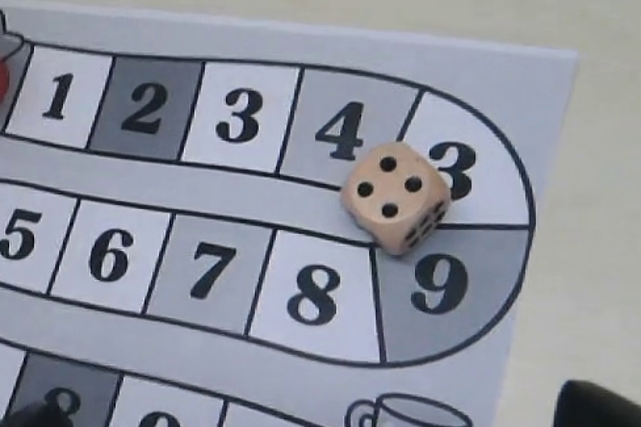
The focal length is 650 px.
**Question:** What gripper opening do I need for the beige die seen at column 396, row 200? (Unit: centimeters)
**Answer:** 3.6

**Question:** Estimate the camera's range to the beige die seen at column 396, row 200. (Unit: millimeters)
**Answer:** 216

